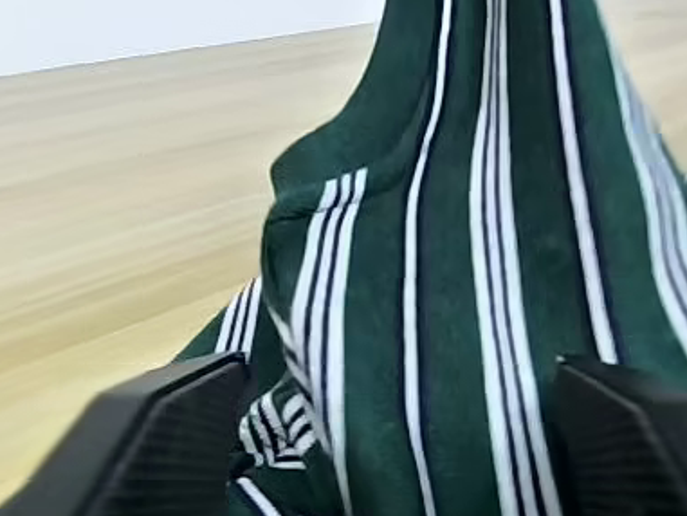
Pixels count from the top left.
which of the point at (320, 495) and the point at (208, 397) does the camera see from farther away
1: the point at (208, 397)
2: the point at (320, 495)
2
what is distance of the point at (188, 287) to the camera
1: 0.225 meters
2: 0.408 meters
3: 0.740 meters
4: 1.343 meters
1
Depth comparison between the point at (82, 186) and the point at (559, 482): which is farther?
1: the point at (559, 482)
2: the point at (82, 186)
2
